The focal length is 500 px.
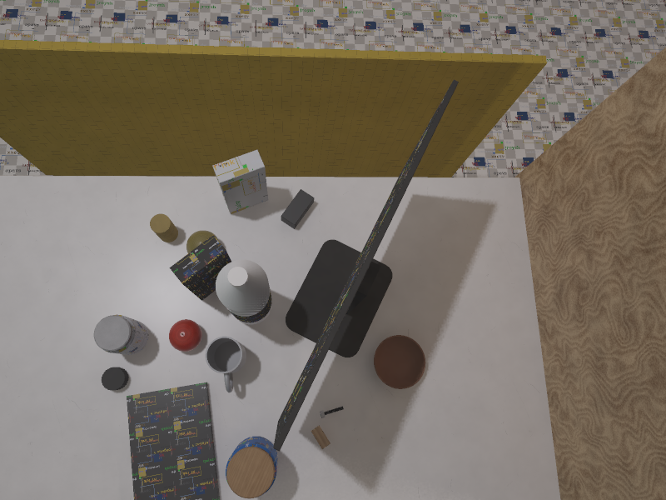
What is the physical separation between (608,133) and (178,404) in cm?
93.8

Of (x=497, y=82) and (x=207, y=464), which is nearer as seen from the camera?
(x=207, y=464)

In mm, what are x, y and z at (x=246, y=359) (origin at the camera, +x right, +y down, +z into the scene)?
(-180, 226, 1035)

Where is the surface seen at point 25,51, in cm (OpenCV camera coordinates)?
(-61.7, -39.8, 100.4)

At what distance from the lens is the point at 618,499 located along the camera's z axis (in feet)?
2.781

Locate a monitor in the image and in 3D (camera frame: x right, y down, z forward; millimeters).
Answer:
(332,282), at (-1, 69, 1082)

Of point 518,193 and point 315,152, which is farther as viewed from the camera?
point 315,152

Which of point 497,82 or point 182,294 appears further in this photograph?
point 497,82

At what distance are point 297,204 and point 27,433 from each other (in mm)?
695

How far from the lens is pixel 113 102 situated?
3.946 ft

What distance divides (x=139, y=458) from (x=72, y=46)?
82.6cm

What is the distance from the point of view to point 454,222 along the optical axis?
45.28 inches

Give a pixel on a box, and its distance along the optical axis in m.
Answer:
(297, 208), 1.090 m

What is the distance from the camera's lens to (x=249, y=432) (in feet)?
3.294

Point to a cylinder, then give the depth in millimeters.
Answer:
[164,227], 1011 millimeters

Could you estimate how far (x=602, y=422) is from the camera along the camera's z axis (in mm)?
888

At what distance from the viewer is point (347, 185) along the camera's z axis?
114.9 cm

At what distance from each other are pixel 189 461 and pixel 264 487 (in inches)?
7.65

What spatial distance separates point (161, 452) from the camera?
966 mm

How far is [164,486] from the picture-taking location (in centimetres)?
95.2
